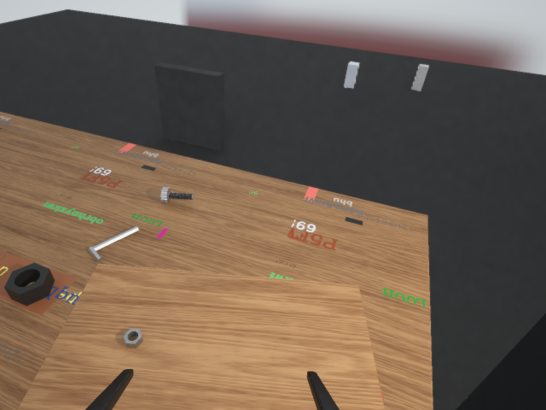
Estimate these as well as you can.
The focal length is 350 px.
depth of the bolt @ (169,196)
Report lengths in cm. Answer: around 51.4 centimeters
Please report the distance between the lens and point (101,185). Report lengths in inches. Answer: around 21.3 inches
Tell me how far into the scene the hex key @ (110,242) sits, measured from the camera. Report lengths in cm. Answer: around 44.3 centimeters
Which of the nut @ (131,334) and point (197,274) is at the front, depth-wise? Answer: the nut @ (131,334)
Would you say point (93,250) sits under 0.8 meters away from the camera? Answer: yes
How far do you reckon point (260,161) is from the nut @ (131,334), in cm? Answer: around 181.9 centimeters
